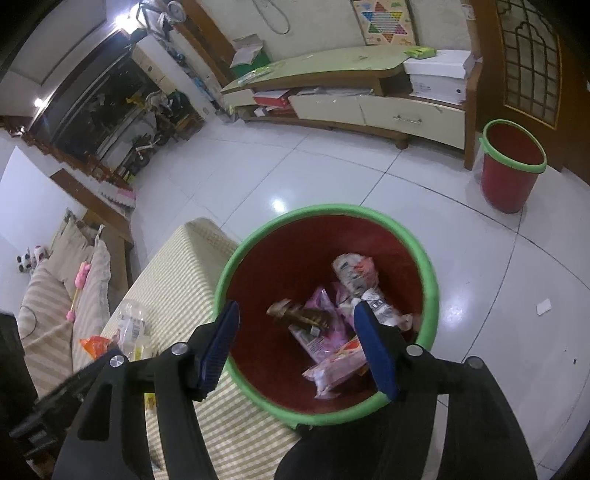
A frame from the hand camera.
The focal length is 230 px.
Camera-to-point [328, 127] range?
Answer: Approx. 119.0 centimeters.
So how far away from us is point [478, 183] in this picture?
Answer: Approx. 65.6 centimeters.
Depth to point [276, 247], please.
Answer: Approx. 32.2 centimeters.
